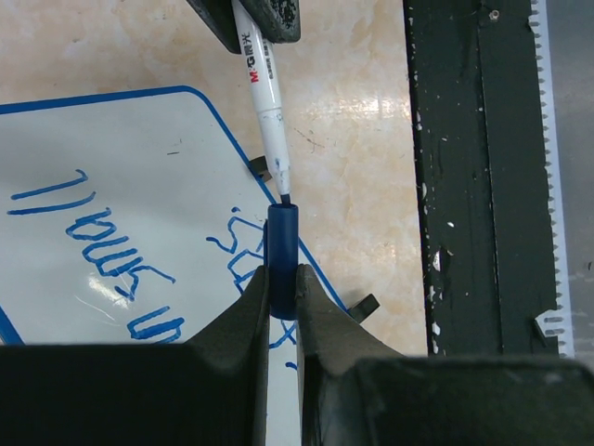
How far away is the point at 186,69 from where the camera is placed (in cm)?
36.1

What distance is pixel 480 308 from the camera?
1.206 ft

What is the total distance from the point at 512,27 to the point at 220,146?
0.294m

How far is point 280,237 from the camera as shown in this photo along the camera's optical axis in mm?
139

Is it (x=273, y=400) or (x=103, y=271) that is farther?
(x=273, y=400)

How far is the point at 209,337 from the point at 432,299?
1.056 feet

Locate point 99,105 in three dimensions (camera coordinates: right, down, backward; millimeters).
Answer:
(-130, -77, -259)

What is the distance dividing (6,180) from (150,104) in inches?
4.70

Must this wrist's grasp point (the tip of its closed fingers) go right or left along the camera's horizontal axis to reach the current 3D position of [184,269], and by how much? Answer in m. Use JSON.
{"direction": "left", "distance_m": 0.066}

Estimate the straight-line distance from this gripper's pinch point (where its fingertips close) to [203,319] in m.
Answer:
0.114

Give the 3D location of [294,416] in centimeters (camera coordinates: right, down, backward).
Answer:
(-0.2, 12.3, -25.5)

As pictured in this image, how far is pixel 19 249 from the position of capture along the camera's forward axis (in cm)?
19.0

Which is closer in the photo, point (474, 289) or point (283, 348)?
point (283, 348)

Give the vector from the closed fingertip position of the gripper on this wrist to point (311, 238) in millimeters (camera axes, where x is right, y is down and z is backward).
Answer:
(17, -6, -214)

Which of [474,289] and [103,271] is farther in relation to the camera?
[474,289]

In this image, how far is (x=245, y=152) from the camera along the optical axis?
36.2 cm

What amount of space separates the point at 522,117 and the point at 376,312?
0.740 feet

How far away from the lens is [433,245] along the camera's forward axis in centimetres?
36.9

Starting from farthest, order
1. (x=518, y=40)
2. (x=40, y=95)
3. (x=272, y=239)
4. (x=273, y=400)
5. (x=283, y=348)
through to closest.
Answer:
(x=518, y=40) > (x=40, y=95) > (x=283, y=348) > (x=273, y=400) > (x=272, y=239)

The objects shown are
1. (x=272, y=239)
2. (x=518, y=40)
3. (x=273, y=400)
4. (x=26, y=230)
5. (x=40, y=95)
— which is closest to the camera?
(x=272, y=239)

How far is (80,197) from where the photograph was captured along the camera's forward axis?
22.2 centimetres

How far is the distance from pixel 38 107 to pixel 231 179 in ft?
0.444

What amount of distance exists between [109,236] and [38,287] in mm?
47

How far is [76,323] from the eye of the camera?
0.193 m

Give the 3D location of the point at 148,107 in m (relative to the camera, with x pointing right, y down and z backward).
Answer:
(-0.108, -0.084, -0.287)

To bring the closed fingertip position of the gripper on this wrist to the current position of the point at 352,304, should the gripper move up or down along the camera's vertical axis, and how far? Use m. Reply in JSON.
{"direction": "down", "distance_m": 0.054}

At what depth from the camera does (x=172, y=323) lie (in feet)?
0.745
